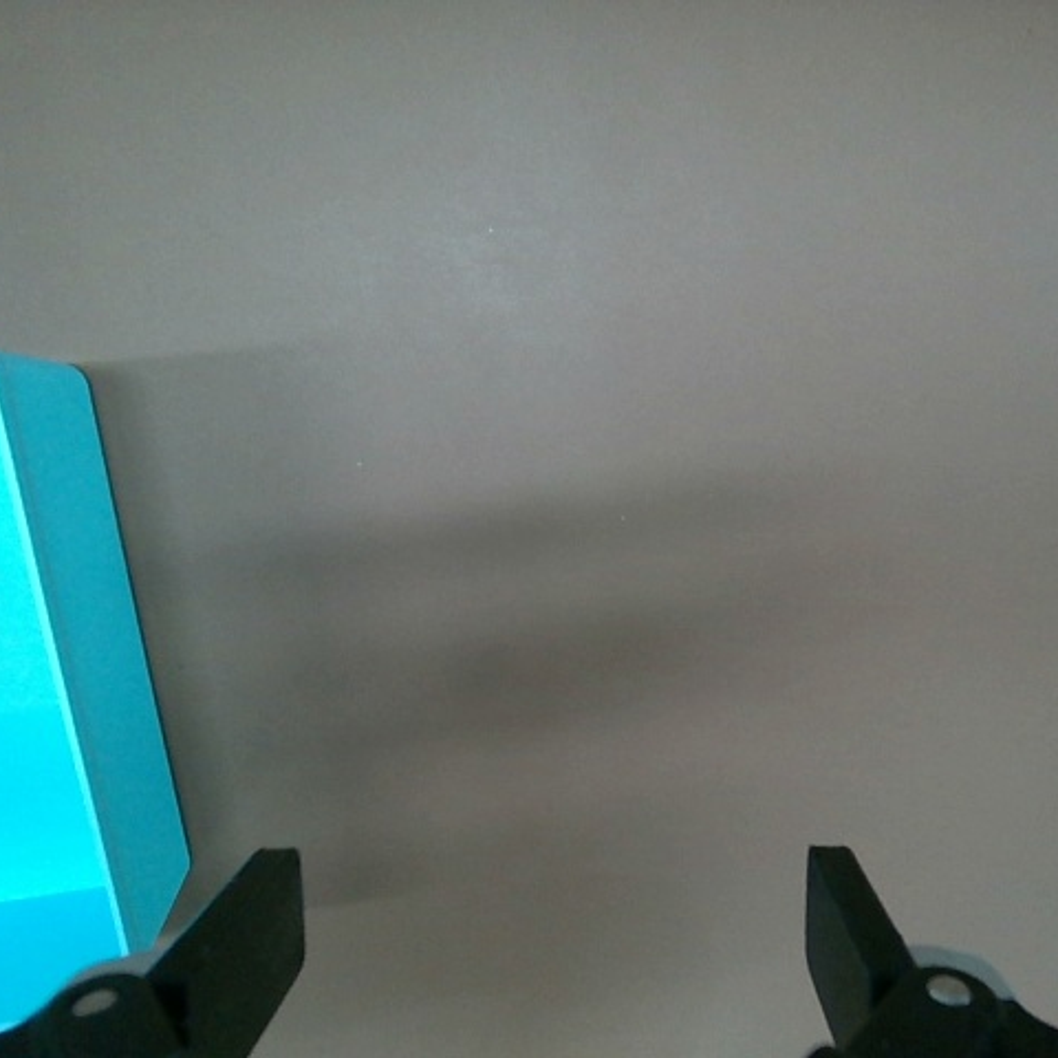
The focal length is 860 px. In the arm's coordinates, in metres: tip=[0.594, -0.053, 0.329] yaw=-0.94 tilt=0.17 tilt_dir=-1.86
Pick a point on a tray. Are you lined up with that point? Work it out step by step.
Tray: pixel (100, 664)
Where the gripper would land: (532, 523)
Error right in the picture ≈ -0.217 m
Error up in the picture ≈ -0.051 m
Picture right, in the arm's axes = (cos(yaw), sin(yaw)) = (cos(-0.94), sin(-0.94)) = (0.590, -0.808)
Picture up, in the arm's axes = (-sin(yaw), cos(yaw)) = (0.808, 0.590)
Move = error right * picture right + error up * picture up = -0.217 * (0.590, -0.808) + (-0.051) * (0.808, 0.590) = (-0.169, 0.145) m
Target = tip + move = (0.594, -0.053) + (-0.169, 0.145) = (0.425, 0.092) m
Length of the move = sqrt((-0.169)^2 + 0.145^2) = 0.223 m
Lined up (within 0.02 m)? 0.223 >= 0.02, so no
